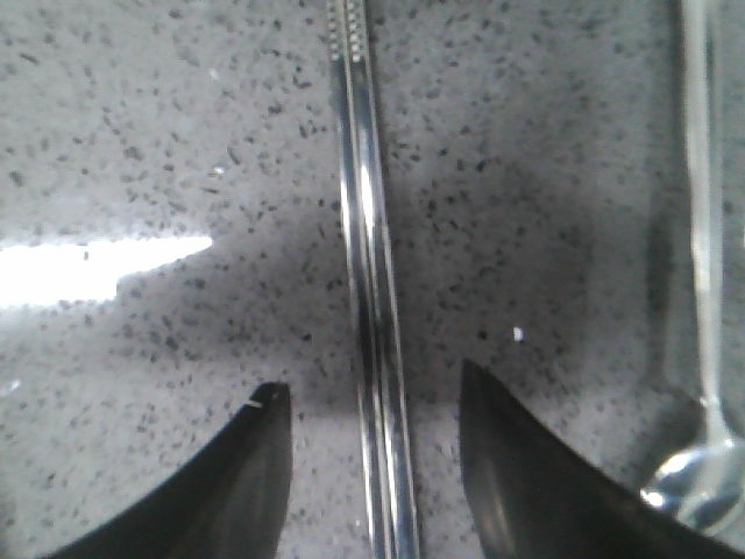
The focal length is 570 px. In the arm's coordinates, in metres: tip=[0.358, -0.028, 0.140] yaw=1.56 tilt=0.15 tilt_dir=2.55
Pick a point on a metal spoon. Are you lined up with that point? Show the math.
Metal spoon: at (696, 483)
Where the gripper would land: (373, 371)
Error right in the image ≈ 0.090 m
Error up in the image ≈ -0.042 m
Image right, in the arm's axes = (cos(yaw), sin(yaw)) = (cos(1.56), sin(1.56)) = (0.011, 1.000)
Image up, in the arm's axes = (-sin(yaw), cos(yaw)) = (-1.000, 0.011)
Move = error right × image right + error up × image up = 0.090 × (0.011, 1.000) + (-0.042) × (-1.000, 0.011) = (0.043, 0.090) m
Target = tip + move = (0.358, -0.028) + (0.043, 0.090) = (0.401, 0.062) m
Length of the move = √(0.043² + 0.090²) = 0.100 m
Lined up (within 0.02 m)? 0.100 ≥ 0.02, so no
